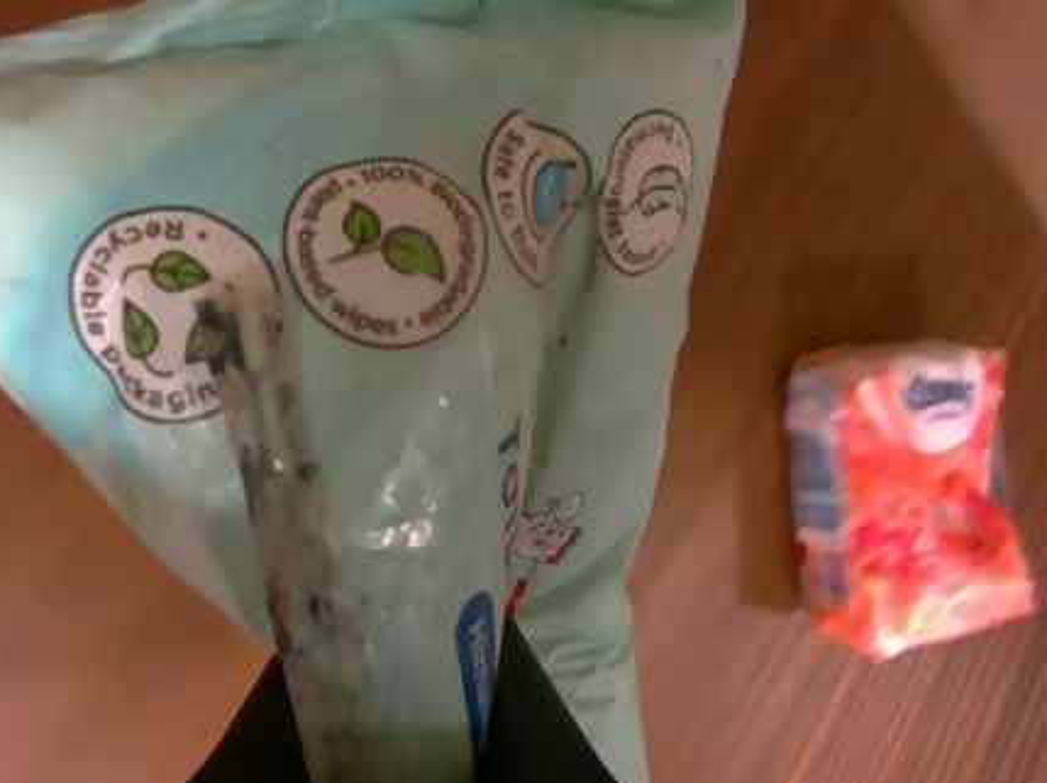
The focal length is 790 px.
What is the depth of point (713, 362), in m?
0.195
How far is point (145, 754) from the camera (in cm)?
14.4
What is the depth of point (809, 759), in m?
0.214
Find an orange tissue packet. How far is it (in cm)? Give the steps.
Pixel: (909, 496)
Endpoints: (887, 345), (924, 645)
Span in the image = √((924 - 887)² + (645 - 345)²) = 302 px
True span ≈ 7.2 cm
Distance from the camera = focal length × true span / span in the image = 790 × 7.2 / 302 = 18.8 cm
